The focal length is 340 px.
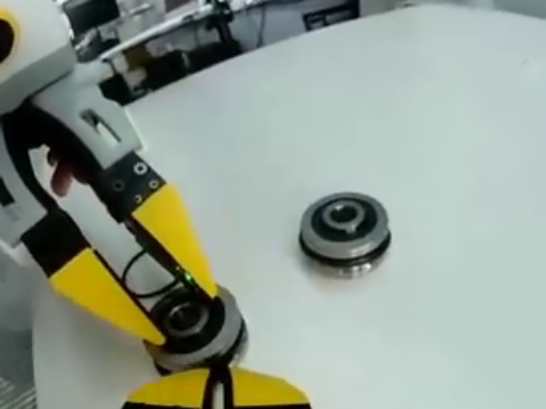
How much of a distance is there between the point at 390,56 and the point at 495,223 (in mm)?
345

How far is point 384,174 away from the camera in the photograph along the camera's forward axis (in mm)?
209

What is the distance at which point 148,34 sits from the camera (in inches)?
24.25

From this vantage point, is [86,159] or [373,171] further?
[373,171]

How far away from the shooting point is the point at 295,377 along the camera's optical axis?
117mm

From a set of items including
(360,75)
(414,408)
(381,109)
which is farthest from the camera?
(360,75)

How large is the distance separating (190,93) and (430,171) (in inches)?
15.00

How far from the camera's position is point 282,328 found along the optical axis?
0.447 ft

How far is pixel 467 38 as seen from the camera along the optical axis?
0.461 metres

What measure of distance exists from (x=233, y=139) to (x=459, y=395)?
0.263 m

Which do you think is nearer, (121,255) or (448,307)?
(448,307)

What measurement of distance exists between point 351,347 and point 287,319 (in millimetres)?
31

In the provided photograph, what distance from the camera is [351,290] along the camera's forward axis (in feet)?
0.476

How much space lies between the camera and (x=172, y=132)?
0.353 meters

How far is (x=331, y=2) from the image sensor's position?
5.943ft

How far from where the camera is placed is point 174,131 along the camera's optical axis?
13.99 inches

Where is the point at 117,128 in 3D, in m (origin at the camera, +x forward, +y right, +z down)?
(0.127, -0.064, -0.032)

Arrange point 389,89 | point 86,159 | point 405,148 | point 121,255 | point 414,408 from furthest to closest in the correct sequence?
point 389,89, point 405,148, point 121,255, point 86,159, point 414,408

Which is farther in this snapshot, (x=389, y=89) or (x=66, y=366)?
(x=389, y=89)

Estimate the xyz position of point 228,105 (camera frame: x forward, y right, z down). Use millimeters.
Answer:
(377, -50, -115)

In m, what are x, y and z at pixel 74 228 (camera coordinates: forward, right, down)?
(0.111, -0.074, 0.009)

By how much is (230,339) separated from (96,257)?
59 mm

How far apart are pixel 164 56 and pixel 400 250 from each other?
329.9 cm
